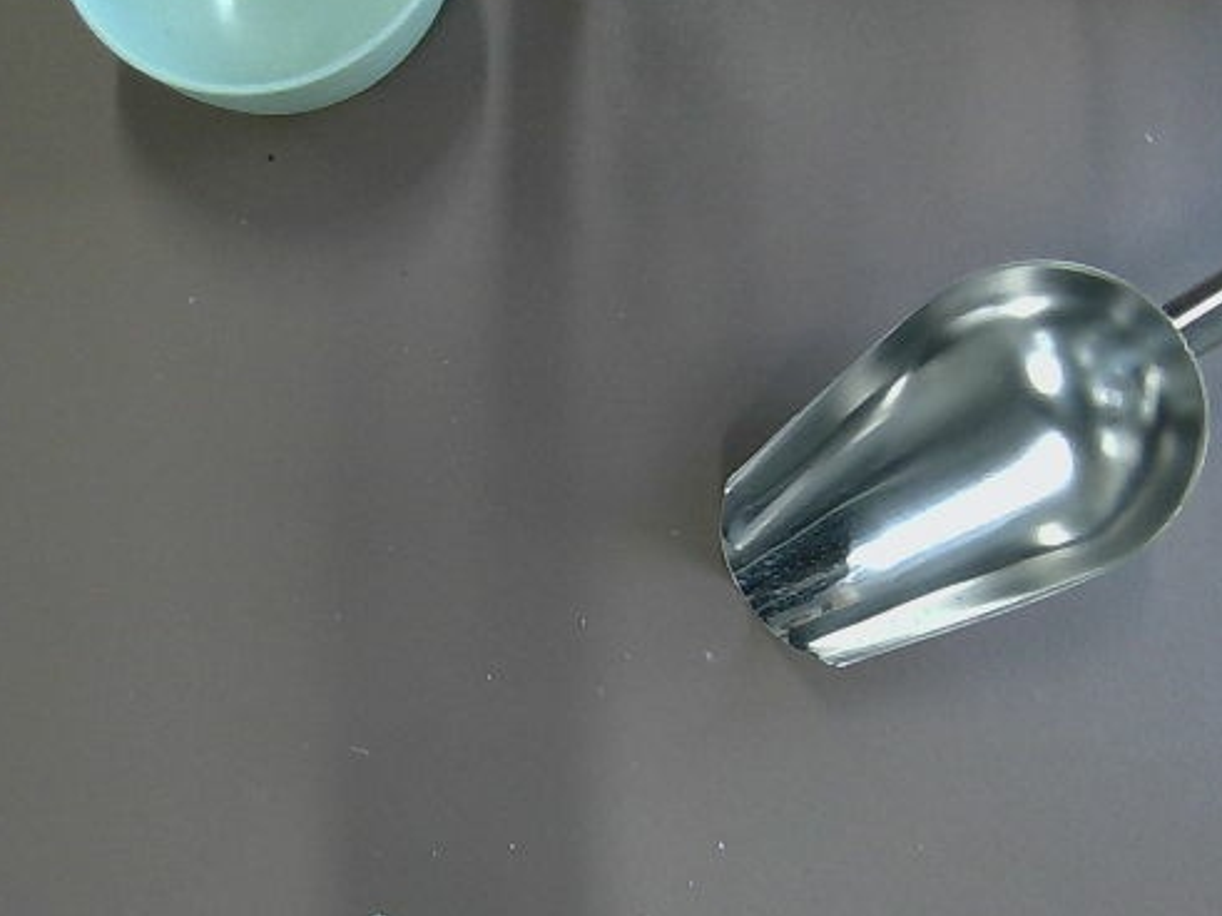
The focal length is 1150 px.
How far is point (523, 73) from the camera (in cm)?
40.3
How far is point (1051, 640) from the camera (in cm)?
37.4
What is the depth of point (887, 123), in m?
0.389
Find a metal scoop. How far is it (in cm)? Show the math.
Pixel: (966, 461)
Edges: (1003, 268), (1114, 561)
Apparent span = sqrt((1114 - 1003)^2 + (561 - 268)^2) = 313 px
Physical span ≈ 9.4 cm
Distance from the camera = focal length * physical span / apparent span = 1150 * 9.4 / 313 = 34.5 cm
